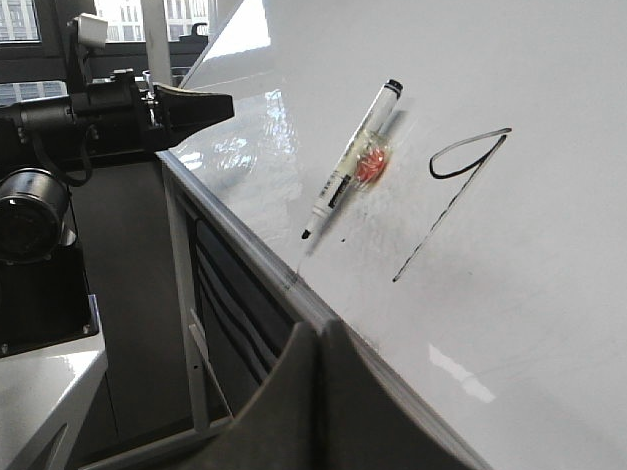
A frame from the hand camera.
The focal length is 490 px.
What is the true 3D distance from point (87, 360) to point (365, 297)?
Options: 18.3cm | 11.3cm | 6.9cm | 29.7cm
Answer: 29.7cm
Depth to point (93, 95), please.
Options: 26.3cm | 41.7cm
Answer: 41.7cm
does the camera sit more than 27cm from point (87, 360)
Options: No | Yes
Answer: Yes
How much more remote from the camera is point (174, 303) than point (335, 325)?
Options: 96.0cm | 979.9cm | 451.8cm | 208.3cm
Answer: 96.0cm
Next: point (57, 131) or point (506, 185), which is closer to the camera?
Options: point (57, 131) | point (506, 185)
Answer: point (506, 185)
